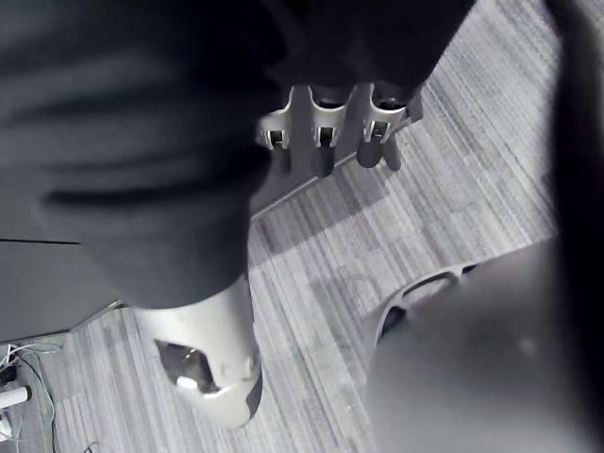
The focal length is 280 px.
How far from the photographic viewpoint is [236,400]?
82 mm

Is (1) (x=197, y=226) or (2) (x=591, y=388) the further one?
(2) (x=591, y=388)

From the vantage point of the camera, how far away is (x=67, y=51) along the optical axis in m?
0.035

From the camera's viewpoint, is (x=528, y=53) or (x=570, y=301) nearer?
(x=570, y=301)

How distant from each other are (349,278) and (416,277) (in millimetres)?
140

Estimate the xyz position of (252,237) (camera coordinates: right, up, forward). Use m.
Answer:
(-0.113, -0.003, 0.780)

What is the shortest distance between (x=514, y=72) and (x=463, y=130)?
5.62 inches

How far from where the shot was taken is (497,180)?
21.67 inches

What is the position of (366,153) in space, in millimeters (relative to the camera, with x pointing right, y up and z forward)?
(42, 48, 163)

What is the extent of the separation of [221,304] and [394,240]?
0.594 m

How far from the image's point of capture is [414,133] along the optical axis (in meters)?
0.630

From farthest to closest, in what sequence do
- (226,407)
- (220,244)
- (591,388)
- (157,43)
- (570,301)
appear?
(570,301), (591,388), (226,407), (220,244), (157,43)

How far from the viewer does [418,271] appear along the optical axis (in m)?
0.586

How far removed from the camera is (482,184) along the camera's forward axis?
56.1cm

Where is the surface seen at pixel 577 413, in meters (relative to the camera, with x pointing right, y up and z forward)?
(0.156, -0.098, 0.151)

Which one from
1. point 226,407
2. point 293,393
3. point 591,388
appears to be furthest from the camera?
point 293,393

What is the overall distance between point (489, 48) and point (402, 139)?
24.2cm

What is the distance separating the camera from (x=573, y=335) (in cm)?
18.1

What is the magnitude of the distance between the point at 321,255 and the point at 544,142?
0.484 m

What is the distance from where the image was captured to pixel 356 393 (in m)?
0.604

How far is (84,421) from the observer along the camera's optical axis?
0.986 m

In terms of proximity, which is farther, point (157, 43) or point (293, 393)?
point (293, 393)

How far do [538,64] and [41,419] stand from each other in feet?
6.257
